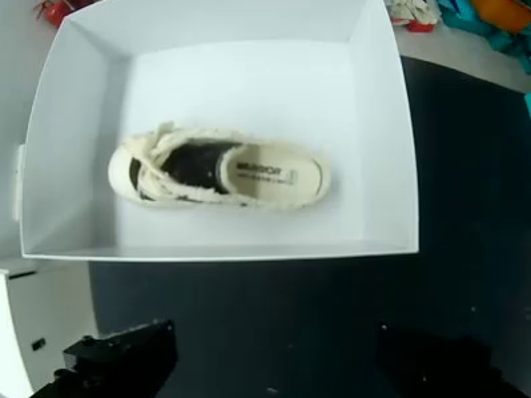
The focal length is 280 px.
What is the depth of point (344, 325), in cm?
34.6
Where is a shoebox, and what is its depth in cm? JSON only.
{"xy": [206, 51], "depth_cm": 34.0}
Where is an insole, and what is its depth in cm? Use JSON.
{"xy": [274, 175], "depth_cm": 31.7}
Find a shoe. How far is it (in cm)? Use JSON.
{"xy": [168, 167], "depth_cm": 28.2}
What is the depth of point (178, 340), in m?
0.343
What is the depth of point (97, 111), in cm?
33.0
